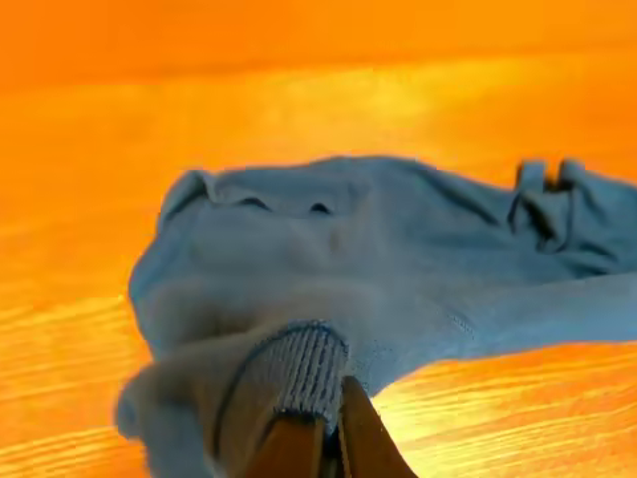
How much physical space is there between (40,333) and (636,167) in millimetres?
726

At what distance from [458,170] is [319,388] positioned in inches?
19.21

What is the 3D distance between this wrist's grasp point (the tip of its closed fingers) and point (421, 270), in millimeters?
380

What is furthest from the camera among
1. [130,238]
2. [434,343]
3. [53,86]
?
[53,86]

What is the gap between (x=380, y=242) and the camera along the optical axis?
0.465 metres

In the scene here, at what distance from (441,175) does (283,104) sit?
0.207 m

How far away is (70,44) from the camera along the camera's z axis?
51.6 centimetres

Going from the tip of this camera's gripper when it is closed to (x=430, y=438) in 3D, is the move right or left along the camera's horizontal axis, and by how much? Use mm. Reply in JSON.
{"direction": "right", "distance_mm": 111}

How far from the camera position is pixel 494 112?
1.815ft

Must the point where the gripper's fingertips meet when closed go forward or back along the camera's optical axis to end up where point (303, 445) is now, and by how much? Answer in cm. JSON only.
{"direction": "back", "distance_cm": 3.3}

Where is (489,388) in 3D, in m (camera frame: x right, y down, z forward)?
(0.181, 0.158, 0.449)

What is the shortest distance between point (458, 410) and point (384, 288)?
0.148m

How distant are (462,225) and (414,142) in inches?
4.73

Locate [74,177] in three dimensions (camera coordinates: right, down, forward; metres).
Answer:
(-0.262, -0.066, 0.470)

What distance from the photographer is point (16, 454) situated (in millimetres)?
390

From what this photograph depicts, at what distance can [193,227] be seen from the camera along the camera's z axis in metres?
0.455

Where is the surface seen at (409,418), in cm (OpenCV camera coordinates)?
(9.2, 18.2, 43.2)

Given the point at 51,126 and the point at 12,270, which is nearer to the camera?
the point at 12,270

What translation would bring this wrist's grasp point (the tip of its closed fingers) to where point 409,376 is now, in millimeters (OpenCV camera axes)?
(93, 109, 349)

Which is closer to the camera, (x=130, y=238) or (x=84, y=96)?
(x=130, y=238)

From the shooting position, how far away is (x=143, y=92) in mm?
508

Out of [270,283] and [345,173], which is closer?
[270,283]

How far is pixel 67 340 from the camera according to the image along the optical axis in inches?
16.62

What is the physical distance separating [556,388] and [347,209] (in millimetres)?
300

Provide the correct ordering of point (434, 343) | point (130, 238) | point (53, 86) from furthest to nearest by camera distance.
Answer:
1. point (53, 86)
2. point (130, 238)
3. point (434, 343)

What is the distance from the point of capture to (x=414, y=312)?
427mm

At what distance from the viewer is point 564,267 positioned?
0.471 metres
